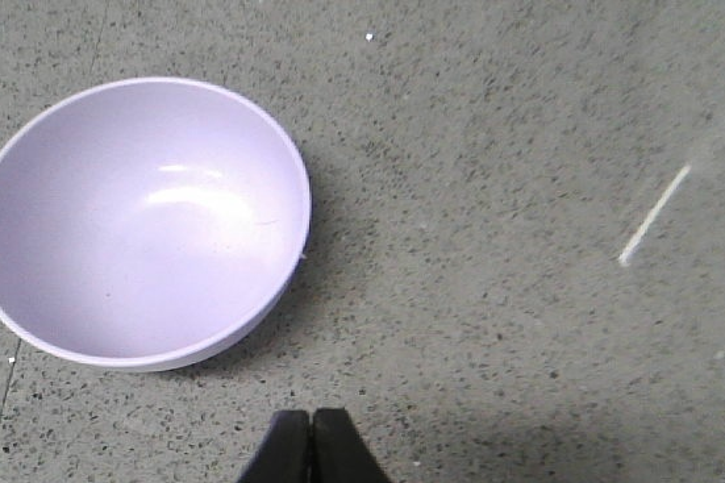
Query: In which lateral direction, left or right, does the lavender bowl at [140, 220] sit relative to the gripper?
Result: Left!
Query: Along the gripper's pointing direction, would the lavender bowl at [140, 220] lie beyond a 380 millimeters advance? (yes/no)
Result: No.
